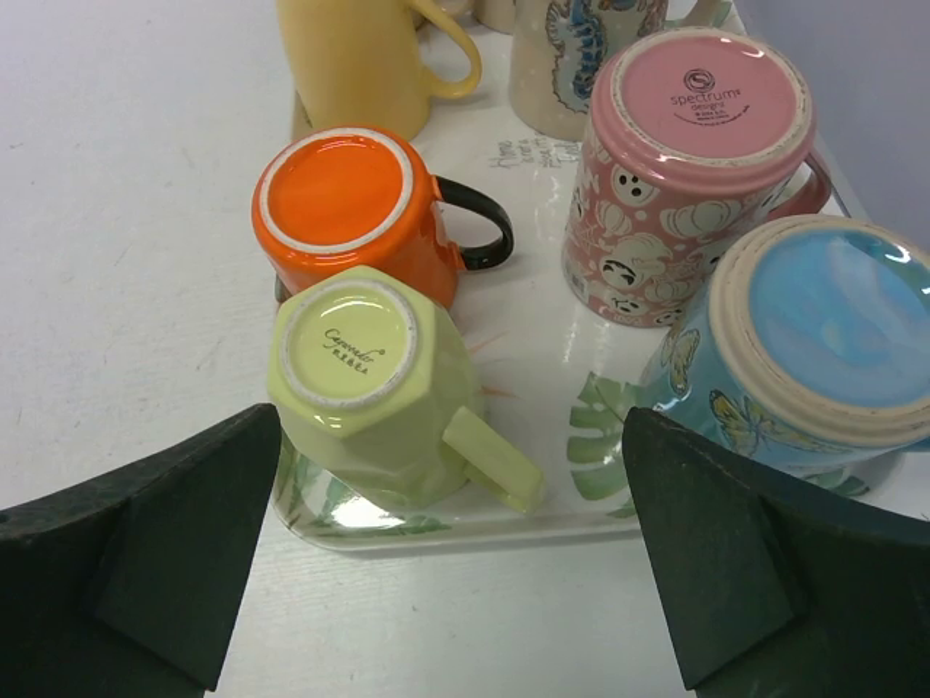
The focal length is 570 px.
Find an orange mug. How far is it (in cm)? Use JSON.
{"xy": [346, 197], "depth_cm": 25.3}
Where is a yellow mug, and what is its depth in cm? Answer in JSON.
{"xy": [359, 71], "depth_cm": 32.1}
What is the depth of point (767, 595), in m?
0.081
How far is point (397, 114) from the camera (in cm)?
35.2
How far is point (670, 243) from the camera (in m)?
0.235
